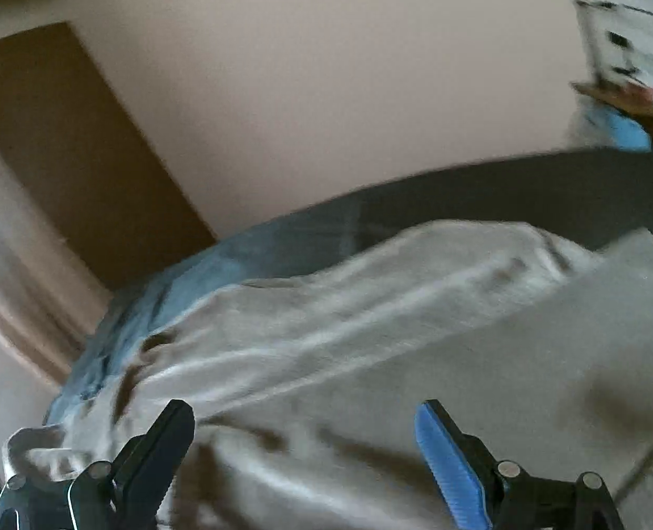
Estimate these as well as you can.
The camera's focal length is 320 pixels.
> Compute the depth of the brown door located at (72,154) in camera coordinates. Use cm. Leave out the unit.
106.0
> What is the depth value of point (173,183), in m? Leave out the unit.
1.681
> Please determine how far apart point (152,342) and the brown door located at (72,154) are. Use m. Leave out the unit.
1.289
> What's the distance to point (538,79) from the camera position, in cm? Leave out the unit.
118.5
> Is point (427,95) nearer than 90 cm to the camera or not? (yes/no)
No.
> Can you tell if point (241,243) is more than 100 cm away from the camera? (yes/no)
No.
